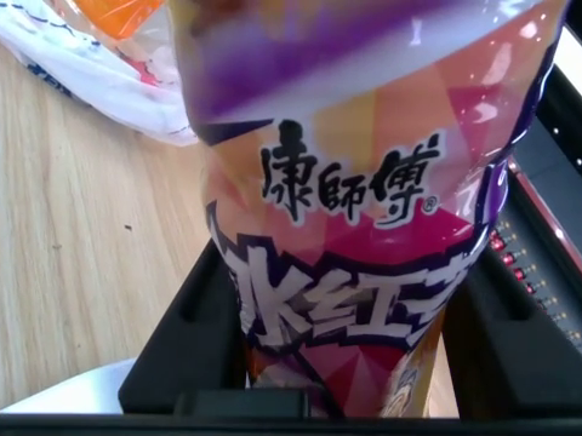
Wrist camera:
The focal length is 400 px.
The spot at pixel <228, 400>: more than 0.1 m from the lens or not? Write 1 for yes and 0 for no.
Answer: 0
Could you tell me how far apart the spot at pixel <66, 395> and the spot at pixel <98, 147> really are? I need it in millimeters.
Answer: Around 228 mm, point to point.
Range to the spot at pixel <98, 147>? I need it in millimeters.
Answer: 317 mm or so.
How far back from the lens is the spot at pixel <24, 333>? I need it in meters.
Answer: Close to 0.192 m.
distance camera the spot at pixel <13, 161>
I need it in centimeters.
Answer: Roughly 23.8 cm.
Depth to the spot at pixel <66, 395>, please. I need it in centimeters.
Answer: Around 13.3 cm.
